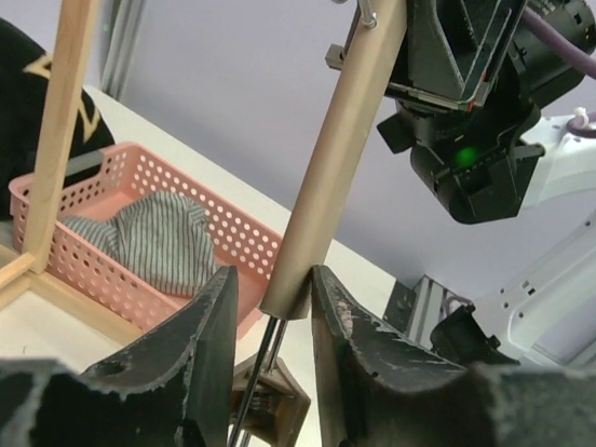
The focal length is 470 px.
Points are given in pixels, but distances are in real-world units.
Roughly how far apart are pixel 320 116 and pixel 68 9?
0.543 metres

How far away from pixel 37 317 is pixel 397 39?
0.453m

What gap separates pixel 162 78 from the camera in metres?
0.916

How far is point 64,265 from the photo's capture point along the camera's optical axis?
486 millimetres

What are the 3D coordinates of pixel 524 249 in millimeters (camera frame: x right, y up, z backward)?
(381, -45, -801)

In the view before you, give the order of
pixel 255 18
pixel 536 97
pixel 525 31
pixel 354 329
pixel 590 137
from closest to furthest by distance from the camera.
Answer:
pixel 354 329
pixel 525 31
pixel 536 97
pixel 590 137
pixel 255 18

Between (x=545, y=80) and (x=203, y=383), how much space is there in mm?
300

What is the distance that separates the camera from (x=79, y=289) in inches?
19.50

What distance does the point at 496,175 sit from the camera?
1.063 ft

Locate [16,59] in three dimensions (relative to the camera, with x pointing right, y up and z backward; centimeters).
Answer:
(-30.7, 17.8, -49.0)

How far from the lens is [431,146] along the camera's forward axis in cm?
32.7

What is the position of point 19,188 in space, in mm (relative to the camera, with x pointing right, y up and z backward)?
(-295, 37, -480)

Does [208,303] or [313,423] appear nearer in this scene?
[208,303]

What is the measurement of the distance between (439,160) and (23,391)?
0.325 meters

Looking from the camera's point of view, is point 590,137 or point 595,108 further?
point 595,108

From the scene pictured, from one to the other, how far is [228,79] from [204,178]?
0.667 ft

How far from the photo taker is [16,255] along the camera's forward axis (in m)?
0.479

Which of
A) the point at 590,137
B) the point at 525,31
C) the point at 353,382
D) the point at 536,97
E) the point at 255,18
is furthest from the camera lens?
the point at 255,18

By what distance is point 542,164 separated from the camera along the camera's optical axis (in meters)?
0.348

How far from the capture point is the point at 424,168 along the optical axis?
356 mm

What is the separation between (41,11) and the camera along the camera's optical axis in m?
0.736

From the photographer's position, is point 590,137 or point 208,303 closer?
point 208,303

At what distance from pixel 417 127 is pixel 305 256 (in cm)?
18.7
